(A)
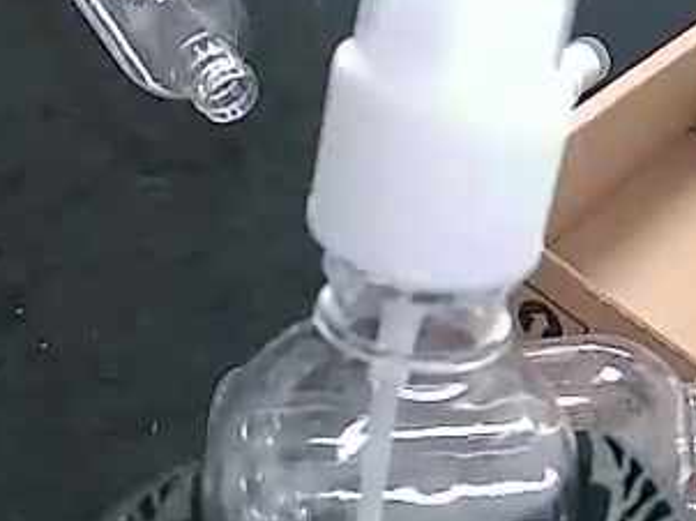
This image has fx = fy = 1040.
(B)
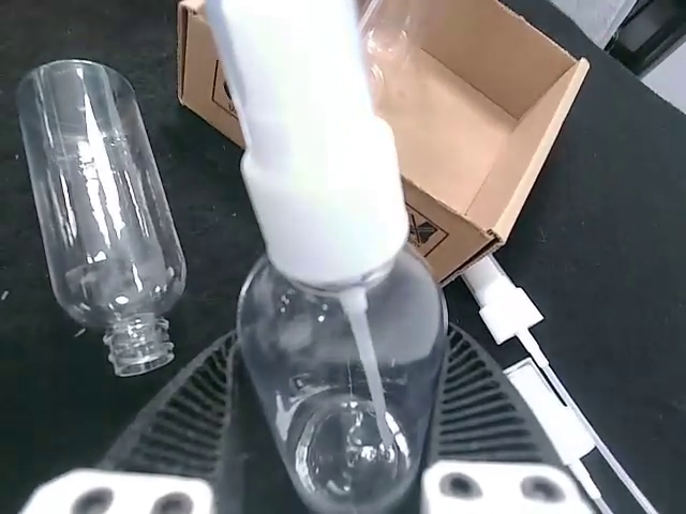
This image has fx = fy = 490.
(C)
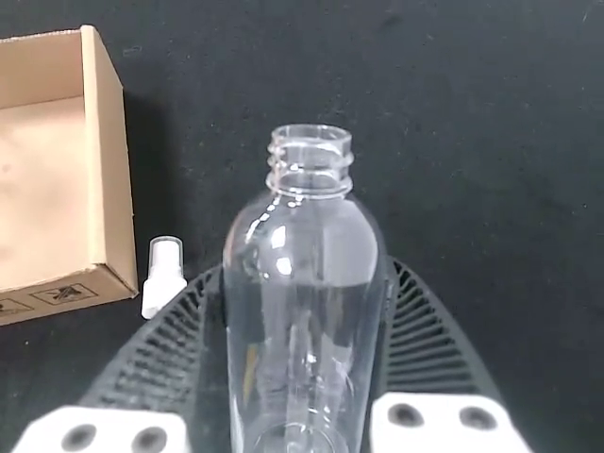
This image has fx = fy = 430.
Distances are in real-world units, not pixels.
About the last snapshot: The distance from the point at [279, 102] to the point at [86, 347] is 19 centimetres.
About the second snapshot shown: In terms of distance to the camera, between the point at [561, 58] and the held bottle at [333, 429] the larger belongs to the point at [561, 58].
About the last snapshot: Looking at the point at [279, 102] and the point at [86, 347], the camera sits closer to the point at [86, 347].
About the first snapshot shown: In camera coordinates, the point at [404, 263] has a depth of 10 centimetres.
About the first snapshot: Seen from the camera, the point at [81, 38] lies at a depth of 32 centimetres.
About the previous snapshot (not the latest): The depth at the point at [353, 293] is 9 centimetres.
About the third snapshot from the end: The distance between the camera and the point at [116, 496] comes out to 23 centimetres.
